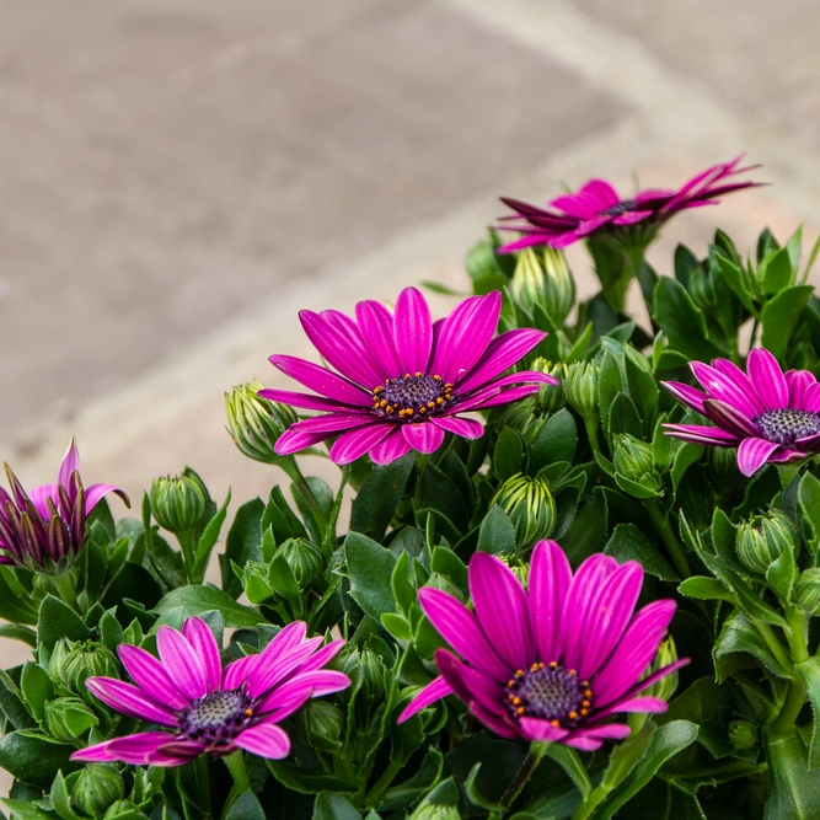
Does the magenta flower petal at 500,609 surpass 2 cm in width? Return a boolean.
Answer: false
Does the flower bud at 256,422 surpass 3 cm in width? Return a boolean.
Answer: false
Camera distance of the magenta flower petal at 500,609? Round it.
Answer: The magenta flower petal at 500,609 is at a depth of 30 cm.
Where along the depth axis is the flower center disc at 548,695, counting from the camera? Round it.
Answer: The picture puts the flower center disc at 548,695 at a depth of 30 cm.
